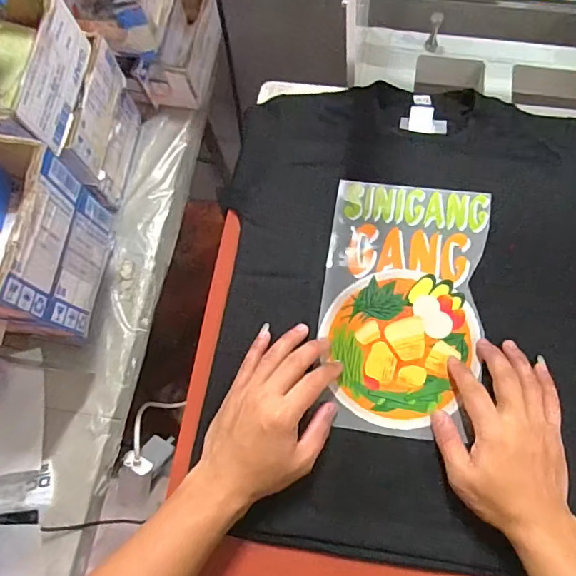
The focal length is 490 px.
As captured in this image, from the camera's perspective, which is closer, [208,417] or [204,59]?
[208,417]

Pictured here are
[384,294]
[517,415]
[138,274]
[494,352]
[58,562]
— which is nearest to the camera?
[517,415]

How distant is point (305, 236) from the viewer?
20.49 inches

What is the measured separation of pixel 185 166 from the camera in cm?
73.2

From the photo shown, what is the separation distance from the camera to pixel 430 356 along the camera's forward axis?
0.466m

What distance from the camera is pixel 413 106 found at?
565 mm

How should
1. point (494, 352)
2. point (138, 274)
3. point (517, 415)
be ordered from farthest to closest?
point (138, 274)
point (494, 352)
point (517, 415)

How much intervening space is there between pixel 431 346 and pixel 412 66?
45.1 cm

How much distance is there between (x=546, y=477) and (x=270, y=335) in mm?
273

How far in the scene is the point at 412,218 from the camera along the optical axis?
51.3cm

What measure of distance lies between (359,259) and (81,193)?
0.298 meters

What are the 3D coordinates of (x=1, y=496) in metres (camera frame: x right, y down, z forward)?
(-0.333, 0.244, 0.599)

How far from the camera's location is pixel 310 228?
525 millimetres

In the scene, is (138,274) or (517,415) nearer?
(517,415)

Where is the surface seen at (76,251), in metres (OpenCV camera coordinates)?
(-0.219, -0.037, 0.535)

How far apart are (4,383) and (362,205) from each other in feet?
1.616

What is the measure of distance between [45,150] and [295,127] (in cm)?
25.3

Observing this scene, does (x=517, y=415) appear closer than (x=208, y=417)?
Yes

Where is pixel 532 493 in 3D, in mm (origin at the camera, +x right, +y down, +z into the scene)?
(196, 165, 374)

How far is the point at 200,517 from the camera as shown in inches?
15.53

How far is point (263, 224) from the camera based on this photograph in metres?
0.529

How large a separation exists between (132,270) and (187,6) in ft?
1.363

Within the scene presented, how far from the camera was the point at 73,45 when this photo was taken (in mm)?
566
